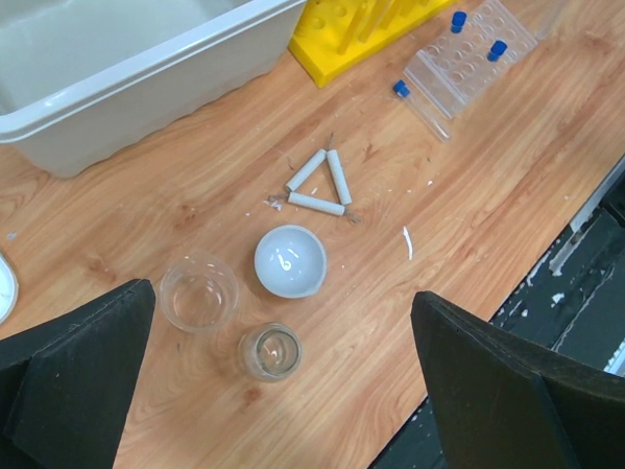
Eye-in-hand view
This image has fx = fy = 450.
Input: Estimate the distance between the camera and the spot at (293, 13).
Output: The spot at (293, 13) is at a depth of 14.1 inches.
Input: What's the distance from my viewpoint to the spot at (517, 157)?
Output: From the lens, the spot at (517, 157) is about 20.3 inches away.
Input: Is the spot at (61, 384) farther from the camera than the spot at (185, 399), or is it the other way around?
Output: Of the spot at (61, 384) and the spot at (185, 399), the more remote from the camera is the spot at (185, 399).
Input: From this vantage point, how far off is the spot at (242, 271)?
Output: The estimated depth of the spot at (242, 271) from the camera is 16.0 inches.
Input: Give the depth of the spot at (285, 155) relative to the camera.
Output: From the lens, the spot at (285, 155) is about 17.6 inches away.
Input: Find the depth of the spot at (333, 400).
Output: The camera sees the spot at (333, 400) at a depth of 15.7 inches.
